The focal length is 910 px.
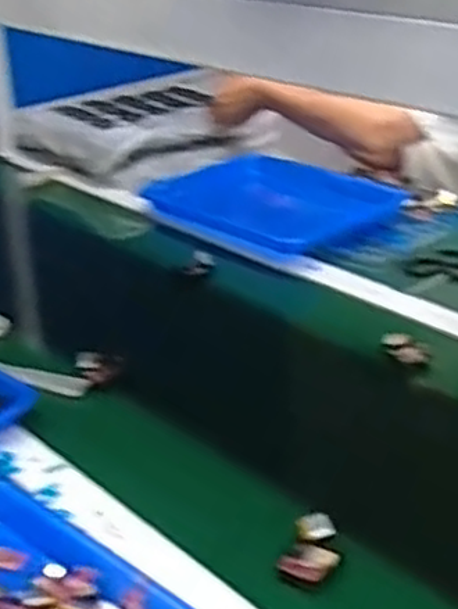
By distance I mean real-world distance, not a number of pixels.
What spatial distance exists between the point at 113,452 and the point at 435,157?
648 millimetres

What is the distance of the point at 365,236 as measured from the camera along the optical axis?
3.595ft

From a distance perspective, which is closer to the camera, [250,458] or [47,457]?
[47,457]

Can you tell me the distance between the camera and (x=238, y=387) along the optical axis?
1.07 meters

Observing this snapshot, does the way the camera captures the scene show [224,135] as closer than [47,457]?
No

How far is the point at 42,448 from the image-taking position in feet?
2.59

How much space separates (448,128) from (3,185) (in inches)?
29.11

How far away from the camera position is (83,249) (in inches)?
59.28

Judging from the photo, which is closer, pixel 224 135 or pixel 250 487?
pixel 250 487

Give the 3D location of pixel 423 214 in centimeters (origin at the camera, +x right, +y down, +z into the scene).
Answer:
(25.8, -11.9, 118.0)

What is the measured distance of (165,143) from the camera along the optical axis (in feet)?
4.50

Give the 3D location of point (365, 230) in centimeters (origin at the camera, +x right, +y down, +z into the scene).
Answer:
(16.7, -9.0, 109.6)

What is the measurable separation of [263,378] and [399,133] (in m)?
0.38

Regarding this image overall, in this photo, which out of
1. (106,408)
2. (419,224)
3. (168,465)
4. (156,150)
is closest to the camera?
(106,408)

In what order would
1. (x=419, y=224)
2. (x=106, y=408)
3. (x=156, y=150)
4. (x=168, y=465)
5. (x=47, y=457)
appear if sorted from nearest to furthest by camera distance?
1. (x=47, y=457)
2. (x=106, y=408)
3. (x=168, y=465)
4. (x=419, y=224)
5. (x=156, y=150)

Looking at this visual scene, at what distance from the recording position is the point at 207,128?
1.41m

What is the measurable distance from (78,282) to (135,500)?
0.62m

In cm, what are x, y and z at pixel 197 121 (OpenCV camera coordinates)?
(-4.9, -28.6, 140.5)

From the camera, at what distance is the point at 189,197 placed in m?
1.32

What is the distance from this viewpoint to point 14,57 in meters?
1.54

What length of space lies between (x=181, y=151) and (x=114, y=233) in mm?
175

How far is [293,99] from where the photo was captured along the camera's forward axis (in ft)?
4.18

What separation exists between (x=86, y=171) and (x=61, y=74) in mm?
395
